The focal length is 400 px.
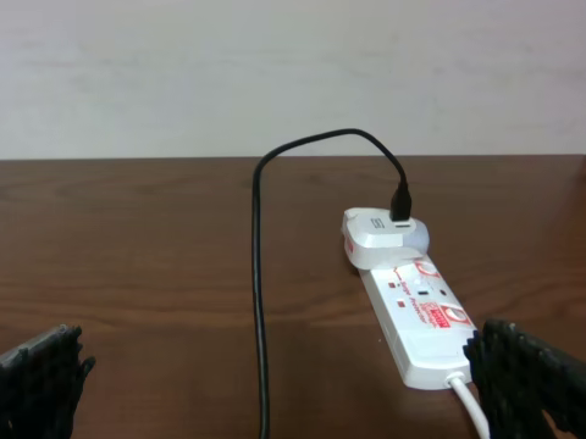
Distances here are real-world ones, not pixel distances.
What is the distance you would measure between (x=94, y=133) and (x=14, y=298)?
0.312m

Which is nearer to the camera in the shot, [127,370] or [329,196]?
[127,370]

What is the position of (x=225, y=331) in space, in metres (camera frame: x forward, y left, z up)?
(0.316, 0.055, -0.090)

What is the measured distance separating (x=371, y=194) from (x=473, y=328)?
9.72 inches

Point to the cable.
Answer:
[258, 304]

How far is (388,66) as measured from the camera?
0.571m

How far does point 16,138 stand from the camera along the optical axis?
560mm

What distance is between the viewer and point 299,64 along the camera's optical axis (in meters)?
0.556

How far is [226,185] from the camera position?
53.2 centimetres

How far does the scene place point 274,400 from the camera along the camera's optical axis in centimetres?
26.8

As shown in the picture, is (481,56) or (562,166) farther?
(562,166)

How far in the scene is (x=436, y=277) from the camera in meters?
0.352

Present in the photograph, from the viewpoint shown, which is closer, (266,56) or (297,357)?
(297,357)

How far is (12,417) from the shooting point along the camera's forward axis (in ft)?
0.229

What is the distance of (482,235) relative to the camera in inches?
17.90

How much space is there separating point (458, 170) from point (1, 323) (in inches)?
23.16

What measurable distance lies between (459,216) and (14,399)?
48.9 centimetres

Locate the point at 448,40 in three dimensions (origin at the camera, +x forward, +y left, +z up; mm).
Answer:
(562, -216, 249)
